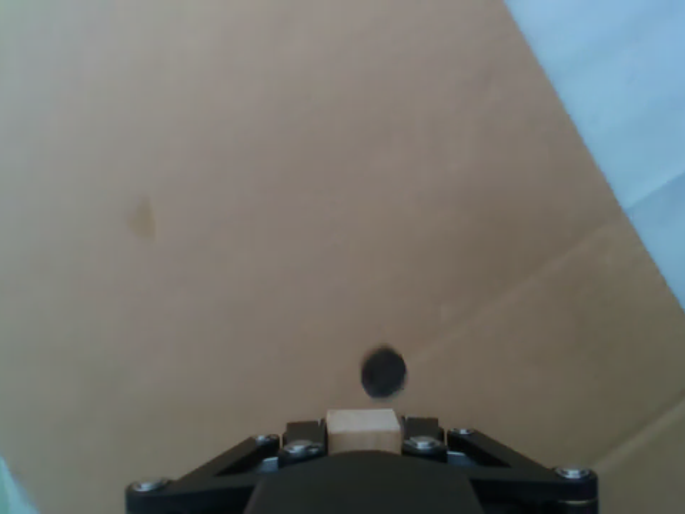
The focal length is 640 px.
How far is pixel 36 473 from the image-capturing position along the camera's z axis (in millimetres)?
282

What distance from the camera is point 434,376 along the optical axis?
0.287 metres

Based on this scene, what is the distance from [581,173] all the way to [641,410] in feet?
0.369

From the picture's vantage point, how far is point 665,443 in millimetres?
294

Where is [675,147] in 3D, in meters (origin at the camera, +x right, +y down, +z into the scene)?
(0.156, -0.051, 0.295)

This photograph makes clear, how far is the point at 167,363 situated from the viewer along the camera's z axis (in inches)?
11.09

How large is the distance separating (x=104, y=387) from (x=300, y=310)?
0.290 ft

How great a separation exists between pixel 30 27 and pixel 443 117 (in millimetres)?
178

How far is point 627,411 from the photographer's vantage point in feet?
0.959

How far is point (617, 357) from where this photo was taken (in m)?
0.292

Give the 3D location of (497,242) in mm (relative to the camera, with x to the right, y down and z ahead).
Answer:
(70, -7, 288)

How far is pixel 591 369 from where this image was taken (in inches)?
11.46

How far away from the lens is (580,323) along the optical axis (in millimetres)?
291

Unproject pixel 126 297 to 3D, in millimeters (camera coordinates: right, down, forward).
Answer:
(-92, 17, 280)

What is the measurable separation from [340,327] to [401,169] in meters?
0.075

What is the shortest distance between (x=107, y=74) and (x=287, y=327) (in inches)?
5.16

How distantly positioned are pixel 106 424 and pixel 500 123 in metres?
0.216

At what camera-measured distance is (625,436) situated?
292 millimetres
